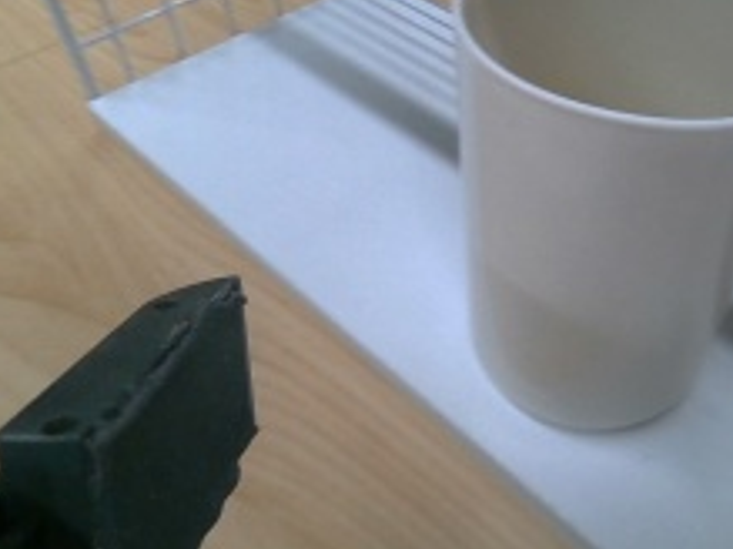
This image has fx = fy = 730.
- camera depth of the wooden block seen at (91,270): Not in frame
- nearest pick (the point at (674,179), the point at (681,286)): The point at (674,179)
- can see the open white paper cup: Yes
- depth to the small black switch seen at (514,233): Not in this picture
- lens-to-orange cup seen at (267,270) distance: Not in this picture
